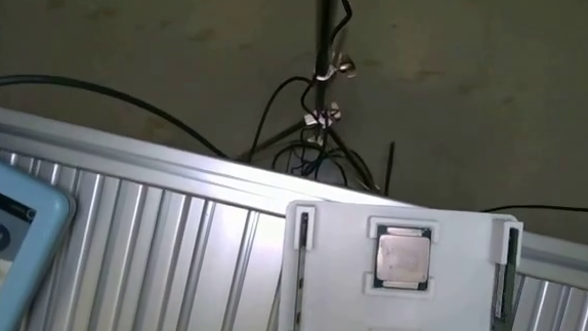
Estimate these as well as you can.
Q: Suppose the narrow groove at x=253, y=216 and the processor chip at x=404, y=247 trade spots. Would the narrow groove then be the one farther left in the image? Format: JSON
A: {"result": "no"}
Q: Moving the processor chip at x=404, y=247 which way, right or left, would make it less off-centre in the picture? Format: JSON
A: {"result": "left"}
